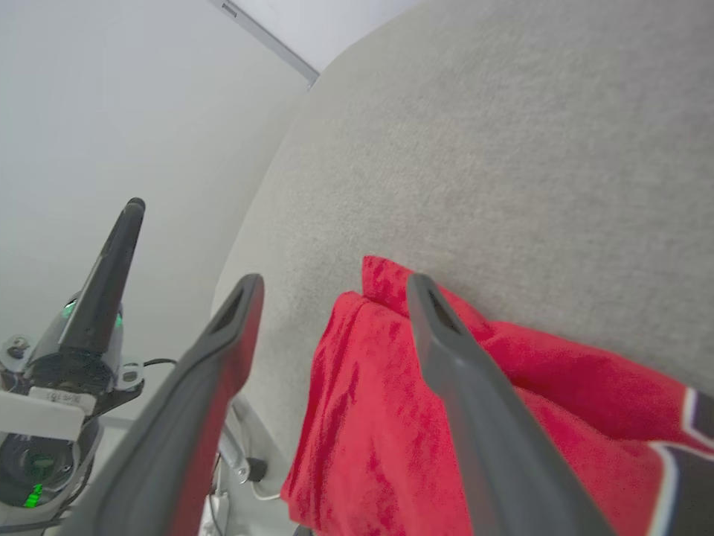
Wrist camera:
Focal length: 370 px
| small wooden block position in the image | not found |
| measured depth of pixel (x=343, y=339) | 20.9cm |
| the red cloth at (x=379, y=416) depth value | 17.9cm |
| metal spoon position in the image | not visible |
